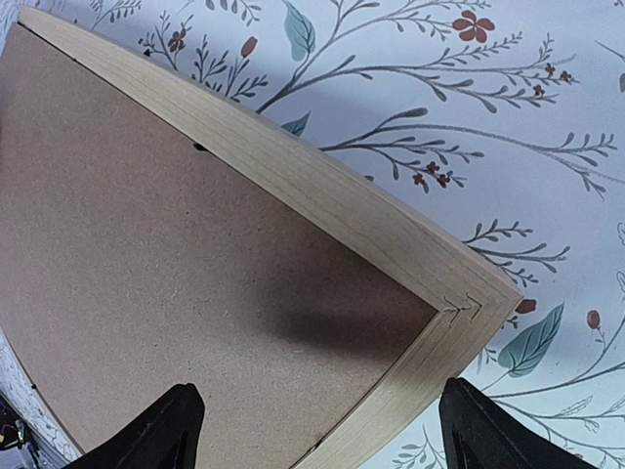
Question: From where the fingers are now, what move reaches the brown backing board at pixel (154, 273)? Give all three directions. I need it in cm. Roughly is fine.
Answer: 8 cm to the left, 1 cm up, 6 cm forward

